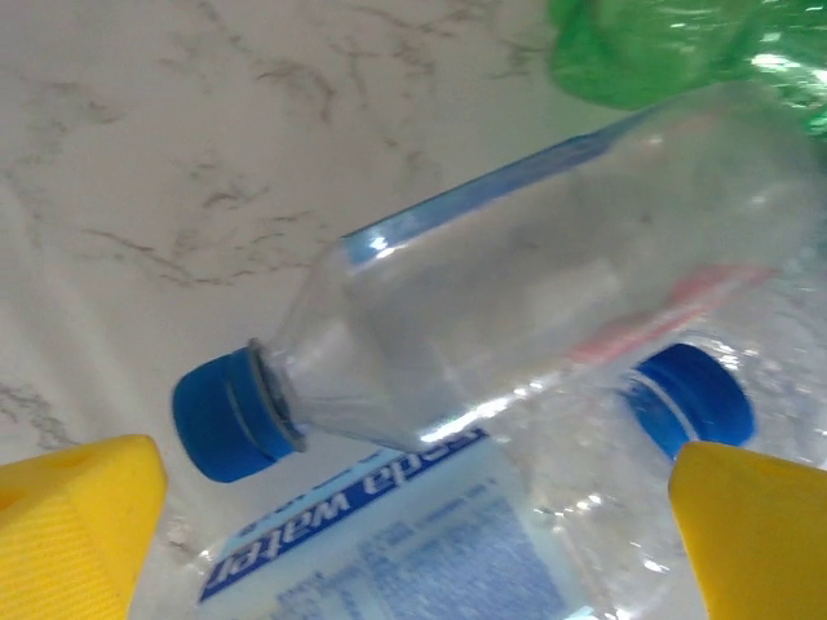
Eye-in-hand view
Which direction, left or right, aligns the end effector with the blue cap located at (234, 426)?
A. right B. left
B.
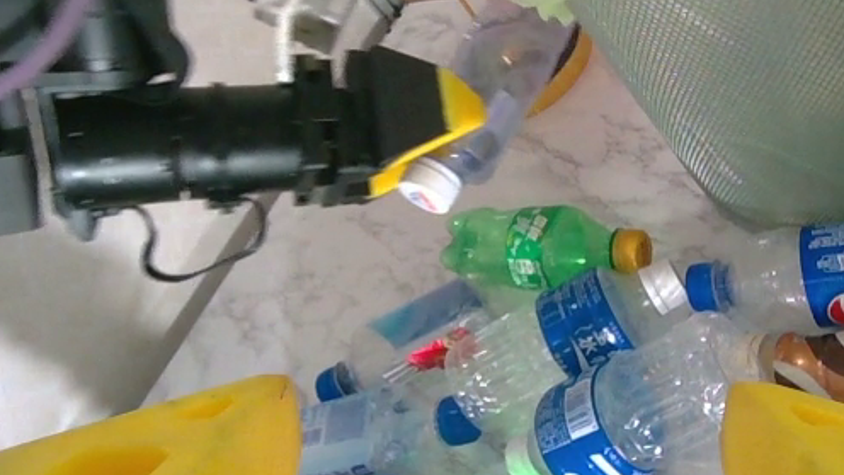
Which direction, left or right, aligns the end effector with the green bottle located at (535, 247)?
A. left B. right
B.
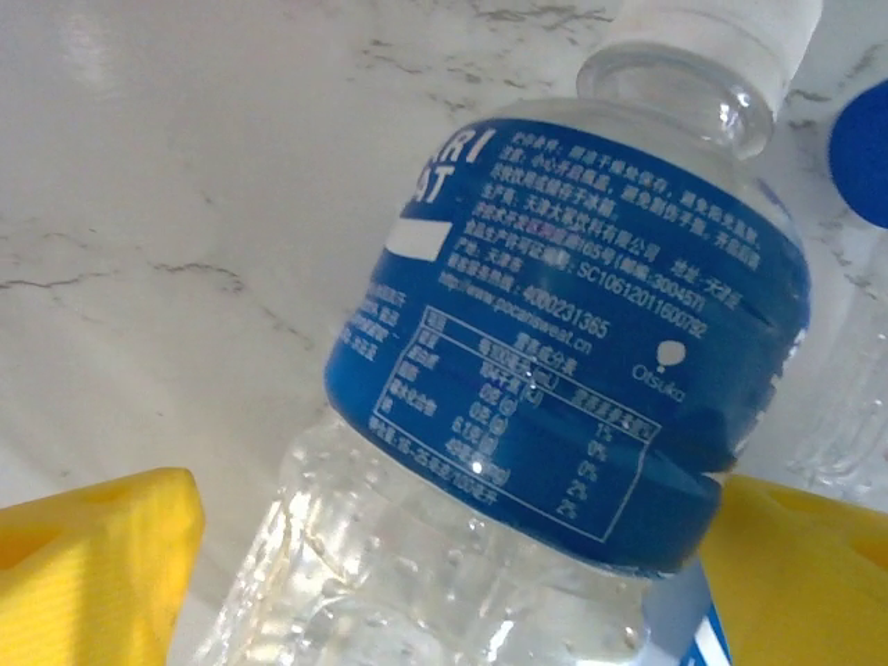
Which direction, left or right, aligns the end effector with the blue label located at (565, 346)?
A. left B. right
B.
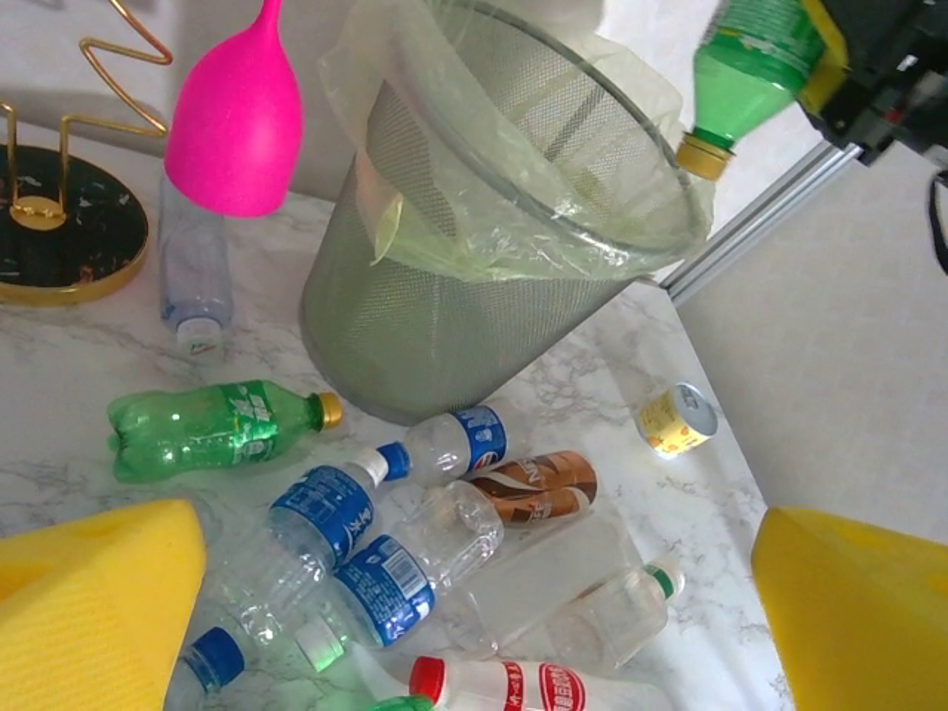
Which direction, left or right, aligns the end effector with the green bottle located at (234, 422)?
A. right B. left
B.
